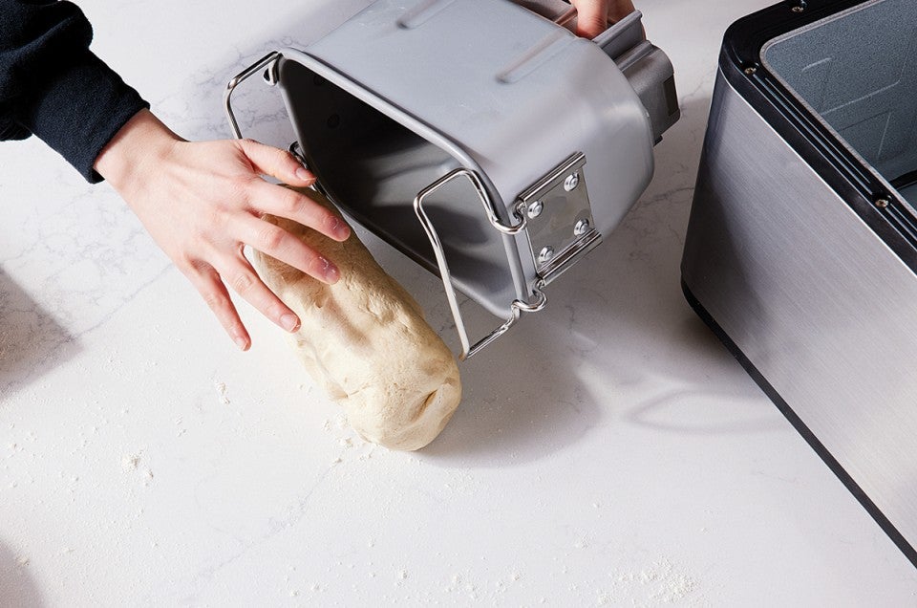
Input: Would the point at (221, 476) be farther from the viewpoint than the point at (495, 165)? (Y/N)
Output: Y
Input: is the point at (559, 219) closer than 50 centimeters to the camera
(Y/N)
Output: N
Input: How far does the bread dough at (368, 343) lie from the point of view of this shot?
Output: 97.6 centimeters
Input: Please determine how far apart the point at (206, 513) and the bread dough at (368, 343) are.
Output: 18.1 centimeters
